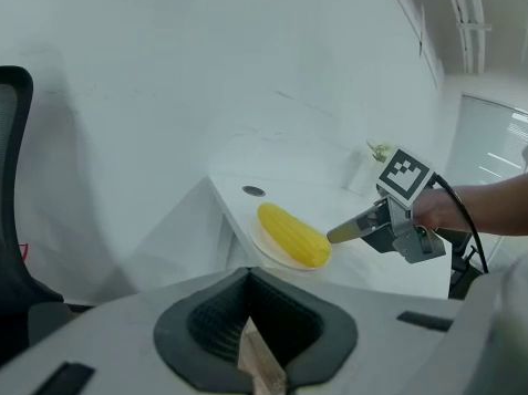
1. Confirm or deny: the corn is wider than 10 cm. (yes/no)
No
